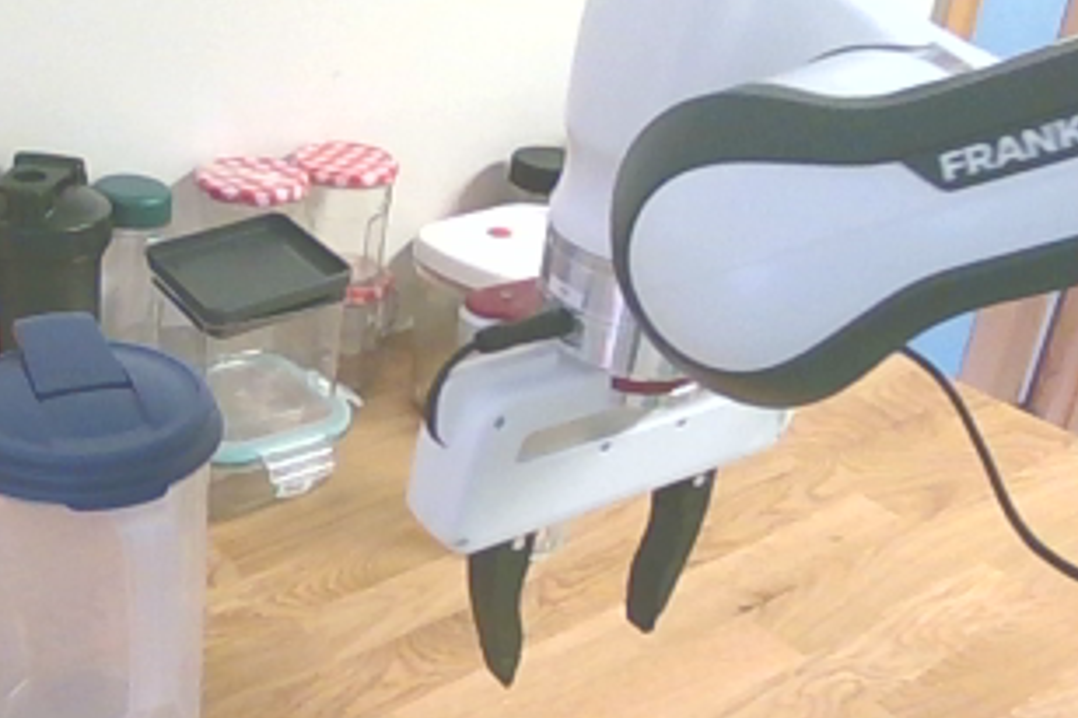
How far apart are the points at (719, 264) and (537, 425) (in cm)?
16.1
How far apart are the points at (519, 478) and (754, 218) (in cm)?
19.3
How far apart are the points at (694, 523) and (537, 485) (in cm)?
12.5
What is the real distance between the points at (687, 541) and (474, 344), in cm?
19.1
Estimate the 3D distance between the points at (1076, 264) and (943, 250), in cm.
3.2
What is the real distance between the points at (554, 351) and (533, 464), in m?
0.05
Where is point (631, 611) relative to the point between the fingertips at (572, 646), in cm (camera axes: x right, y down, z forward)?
3.3, -1.3, 1.9
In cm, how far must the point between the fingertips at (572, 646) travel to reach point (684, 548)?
7.2
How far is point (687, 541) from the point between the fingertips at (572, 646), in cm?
7.5
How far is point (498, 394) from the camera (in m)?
0.53
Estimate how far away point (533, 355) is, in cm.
54.8
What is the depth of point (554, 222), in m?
0.55
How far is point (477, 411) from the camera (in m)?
0.53
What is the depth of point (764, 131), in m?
0.39
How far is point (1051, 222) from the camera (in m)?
0.35
